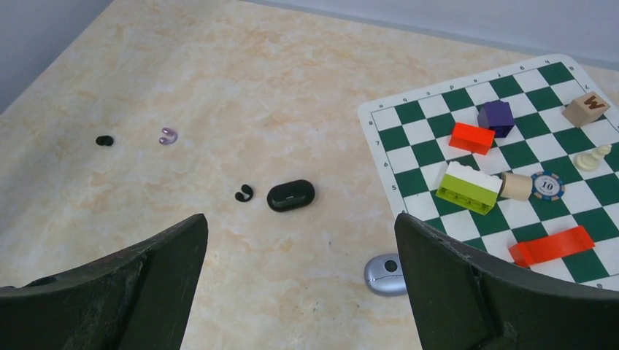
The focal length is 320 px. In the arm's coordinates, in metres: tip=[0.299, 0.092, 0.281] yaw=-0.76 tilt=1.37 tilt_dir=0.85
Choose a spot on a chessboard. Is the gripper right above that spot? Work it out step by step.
Chessboard: at (409, 119)
Going straight down, the gripper lands at: (338, 299)
Error right in the image ≈ 0.118 m
Error up in the image ≈ 0.252 m
Image right, in the arm's axes = (cos(yaw), sin(yaw)) = (cos(-0.76), sin(-0.76)) = (0.725, -0.689)
Image up, in the arm's axes = (-sin(yaw), cos(yaw)) = (0.689, 0.725)
Move = error right × image right + error up × image up = 0.118 × (0.725, -0.689) + 0.252 × (0.689, 0.725) = (0.259, 0.101) m
New position = tip + move = (0.299, 0.092) + (0.259, 0.101) = (0.558, 0.193) m
Length of the move = √(0.259² + 0.101²) = 0.278 m
Lined up (within 0.02 m)? 0.278 ≥ 0.02, so no
